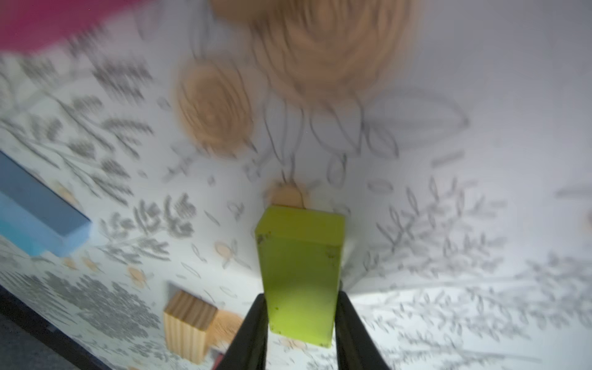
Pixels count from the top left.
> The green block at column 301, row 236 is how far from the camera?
Looks like 6.9 centimeters.
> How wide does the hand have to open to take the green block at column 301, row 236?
2.9 centimeters, roughly.
